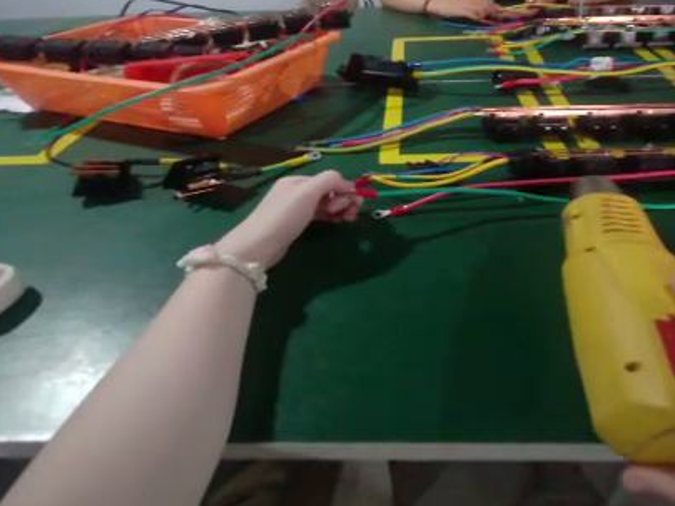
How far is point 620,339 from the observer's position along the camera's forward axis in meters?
0.262

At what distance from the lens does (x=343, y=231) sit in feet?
1.471

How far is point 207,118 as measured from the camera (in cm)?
57.7

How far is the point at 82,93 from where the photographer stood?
68.7cm

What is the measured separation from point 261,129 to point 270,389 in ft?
1.335

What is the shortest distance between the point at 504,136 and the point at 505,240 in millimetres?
211

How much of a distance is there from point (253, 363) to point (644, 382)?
0.211 metres

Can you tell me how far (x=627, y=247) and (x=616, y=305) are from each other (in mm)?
52

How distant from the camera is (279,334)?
0.368 m

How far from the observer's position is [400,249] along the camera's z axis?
42.5 centimetres

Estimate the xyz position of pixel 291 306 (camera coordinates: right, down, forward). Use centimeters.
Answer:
(-2.9, 4.4, 38.8)

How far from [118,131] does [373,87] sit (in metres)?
0.338

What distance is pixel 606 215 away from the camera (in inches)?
12.98

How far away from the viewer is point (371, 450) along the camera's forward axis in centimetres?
30.9

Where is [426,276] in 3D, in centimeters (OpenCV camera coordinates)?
(6.5, 2.0, 39.6)

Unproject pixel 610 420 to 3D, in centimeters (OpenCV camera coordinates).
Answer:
(12.1, 9.5, 25.4)

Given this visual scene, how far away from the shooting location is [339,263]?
0.418 m

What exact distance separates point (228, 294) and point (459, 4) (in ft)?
2.994
